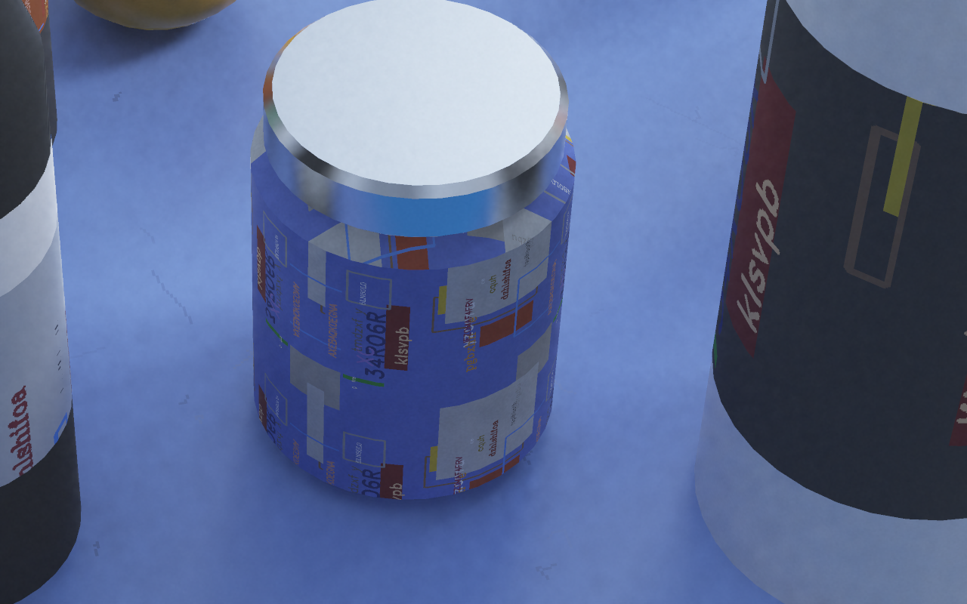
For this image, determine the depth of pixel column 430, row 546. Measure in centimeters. Estimated at 63.6 centimetres.
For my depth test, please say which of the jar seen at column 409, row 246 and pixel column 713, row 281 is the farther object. The farther one is pixel column 713, row 281.
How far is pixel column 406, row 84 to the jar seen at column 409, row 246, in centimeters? Roughly 3.7 centimetres.
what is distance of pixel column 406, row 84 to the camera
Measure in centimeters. Roughly 59.7 centimetres from the viewpoint.
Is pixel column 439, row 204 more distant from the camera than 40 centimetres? yes
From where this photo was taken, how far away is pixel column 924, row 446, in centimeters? 58.0 centimetres.
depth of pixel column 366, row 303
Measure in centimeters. Pixel column 366, row 303 sits about 59.4 centimetres away.
